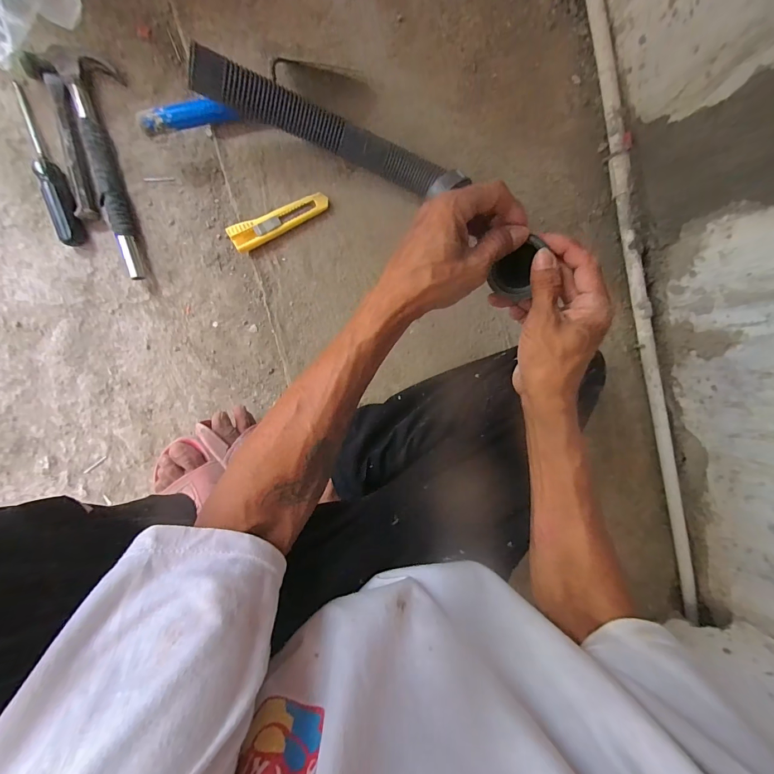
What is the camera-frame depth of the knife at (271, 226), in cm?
48.5
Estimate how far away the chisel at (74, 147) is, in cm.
46.8
